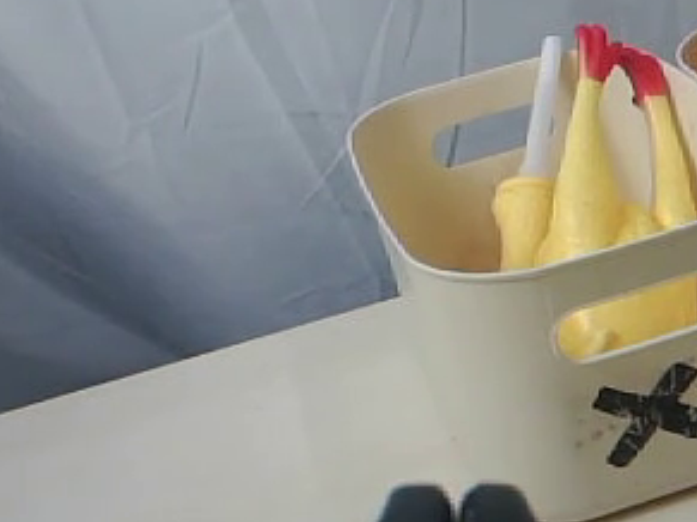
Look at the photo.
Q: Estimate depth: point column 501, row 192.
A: 64.8 centimeters.
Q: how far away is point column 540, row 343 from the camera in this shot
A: 48.1 centimeters.
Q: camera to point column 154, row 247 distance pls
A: 94.6 centimeters.
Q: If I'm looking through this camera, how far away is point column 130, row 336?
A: 106.0 centimeters.
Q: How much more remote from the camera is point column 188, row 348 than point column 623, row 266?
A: 57.3 centimeters.
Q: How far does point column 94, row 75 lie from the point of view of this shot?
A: 85.7 centimeters.
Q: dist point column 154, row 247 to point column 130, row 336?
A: 14.3 centimeters.
